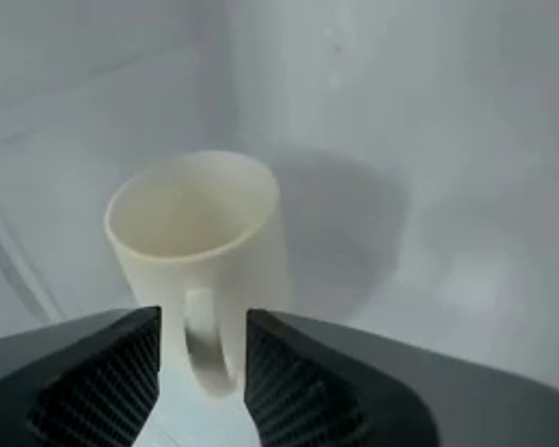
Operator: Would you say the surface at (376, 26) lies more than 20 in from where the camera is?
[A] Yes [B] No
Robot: B
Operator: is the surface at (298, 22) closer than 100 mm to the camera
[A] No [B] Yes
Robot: A
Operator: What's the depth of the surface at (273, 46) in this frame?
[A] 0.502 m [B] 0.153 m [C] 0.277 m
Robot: C
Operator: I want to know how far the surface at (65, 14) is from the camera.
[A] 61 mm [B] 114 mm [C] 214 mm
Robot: C
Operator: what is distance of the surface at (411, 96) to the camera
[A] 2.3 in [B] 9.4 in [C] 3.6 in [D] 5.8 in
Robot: B
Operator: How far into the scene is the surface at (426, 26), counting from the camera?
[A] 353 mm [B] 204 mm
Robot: B
